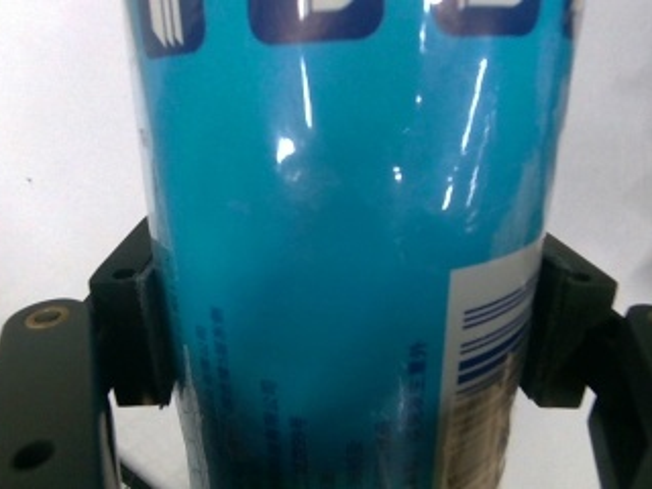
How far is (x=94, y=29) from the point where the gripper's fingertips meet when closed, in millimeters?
211

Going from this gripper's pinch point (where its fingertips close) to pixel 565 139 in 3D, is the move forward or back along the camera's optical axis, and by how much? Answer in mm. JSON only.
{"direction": "forward", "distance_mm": 141}

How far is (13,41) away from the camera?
0.231 m

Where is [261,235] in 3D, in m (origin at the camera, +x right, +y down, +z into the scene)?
(-0.008, -0.001, 0.057)

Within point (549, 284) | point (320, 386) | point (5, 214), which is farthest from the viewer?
point (5, 214)

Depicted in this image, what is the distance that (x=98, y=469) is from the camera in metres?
0.047

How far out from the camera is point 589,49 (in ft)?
0.825

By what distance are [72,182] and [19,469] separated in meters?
0.221

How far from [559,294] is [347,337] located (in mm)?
43

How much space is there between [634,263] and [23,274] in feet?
1.096

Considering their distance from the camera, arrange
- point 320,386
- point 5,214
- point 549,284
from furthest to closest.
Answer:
point 5,214 → point 549,284 → point 320,386

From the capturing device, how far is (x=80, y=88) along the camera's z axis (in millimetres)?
233

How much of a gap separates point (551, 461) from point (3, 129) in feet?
1.148

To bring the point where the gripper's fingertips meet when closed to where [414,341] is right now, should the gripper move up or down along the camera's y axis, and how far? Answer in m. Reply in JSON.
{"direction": "down", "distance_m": 0.018}

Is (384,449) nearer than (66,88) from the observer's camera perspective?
Yes

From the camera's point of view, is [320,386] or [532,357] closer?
[320,386]

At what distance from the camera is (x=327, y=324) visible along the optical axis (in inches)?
2.38

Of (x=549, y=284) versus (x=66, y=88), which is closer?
(x=549, y=284)

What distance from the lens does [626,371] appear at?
7.0 centimetres

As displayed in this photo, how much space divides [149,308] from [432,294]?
4.8 cm

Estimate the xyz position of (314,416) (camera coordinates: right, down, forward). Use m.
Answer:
(-0.002, 0.025, 0.065)

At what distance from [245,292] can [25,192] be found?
231mm

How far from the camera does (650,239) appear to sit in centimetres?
25.0

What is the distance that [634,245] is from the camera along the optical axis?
0.250 metres

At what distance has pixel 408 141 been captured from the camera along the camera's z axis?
54 mm

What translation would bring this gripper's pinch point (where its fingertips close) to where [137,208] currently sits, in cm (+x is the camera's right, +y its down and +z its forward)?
(-10.1, -1.5, 12.6)

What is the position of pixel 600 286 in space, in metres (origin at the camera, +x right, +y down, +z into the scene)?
(0.047, 0.007, 0.079)
